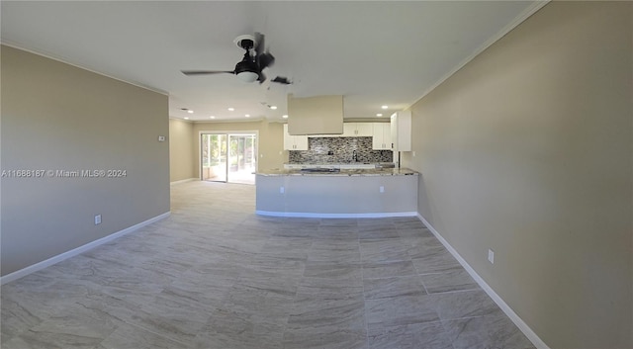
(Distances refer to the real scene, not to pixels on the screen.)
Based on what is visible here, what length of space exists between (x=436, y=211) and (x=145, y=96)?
16.5 feet

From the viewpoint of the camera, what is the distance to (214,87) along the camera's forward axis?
3.86m

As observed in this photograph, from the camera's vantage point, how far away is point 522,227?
5.75 ft

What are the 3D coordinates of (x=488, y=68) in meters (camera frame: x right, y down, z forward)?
(1.62, -1.00, 2.20)

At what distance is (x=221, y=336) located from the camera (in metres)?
1.65

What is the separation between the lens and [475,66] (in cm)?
243

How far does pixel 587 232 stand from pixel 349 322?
156 cm

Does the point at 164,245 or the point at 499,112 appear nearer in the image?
the point at 499,112

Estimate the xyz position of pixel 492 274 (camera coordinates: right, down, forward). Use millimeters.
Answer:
(1586, 903, 2107)

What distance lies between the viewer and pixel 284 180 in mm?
4633

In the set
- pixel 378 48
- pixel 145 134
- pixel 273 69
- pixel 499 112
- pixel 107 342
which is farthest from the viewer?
pixel 145 134

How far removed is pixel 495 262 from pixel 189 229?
4.04 meters

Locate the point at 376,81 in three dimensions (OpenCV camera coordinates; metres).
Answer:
(0.89, -1.39, 3.48)

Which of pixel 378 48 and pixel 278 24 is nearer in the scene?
pixel 278 24

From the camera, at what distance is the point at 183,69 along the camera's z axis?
118 inches

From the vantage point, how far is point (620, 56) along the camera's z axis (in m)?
1.11

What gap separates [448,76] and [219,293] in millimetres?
3704

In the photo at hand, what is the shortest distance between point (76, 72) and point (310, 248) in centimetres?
364

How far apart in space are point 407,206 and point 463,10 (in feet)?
11.4

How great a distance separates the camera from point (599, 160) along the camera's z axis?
3.96ft

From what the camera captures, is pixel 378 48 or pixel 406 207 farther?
pixel 406 207

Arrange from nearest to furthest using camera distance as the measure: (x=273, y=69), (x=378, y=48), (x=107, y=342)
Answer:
(x=107, y=342), (x=378, y=48), (x=273, y=69)

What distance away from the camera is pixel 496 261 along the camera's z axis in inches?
81.2
